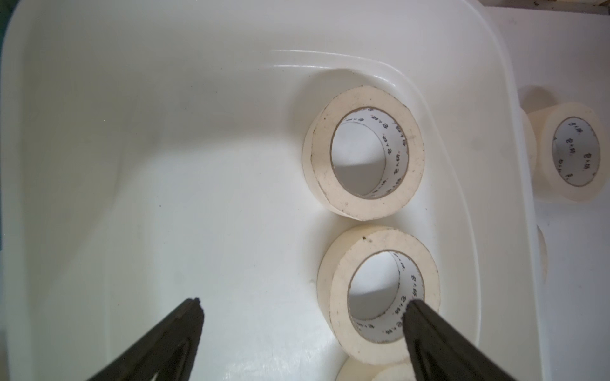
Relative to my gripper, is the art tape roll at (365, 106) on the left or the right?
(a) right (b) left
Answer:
a
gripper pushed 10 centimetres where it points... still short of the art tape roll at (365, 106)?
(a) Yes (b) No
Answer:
a
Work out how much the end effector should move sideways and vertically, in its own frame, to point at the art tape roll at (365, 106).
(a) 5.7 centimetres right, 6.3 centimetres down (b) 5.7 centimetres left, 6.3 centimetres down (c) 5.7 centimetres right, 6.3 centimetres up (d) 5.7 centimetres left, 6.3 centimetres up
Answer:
c
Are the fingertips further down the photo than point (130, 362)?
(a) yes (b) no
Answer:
b
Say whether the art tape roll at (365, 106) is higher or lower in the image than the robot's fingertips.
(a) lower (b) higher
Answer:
b
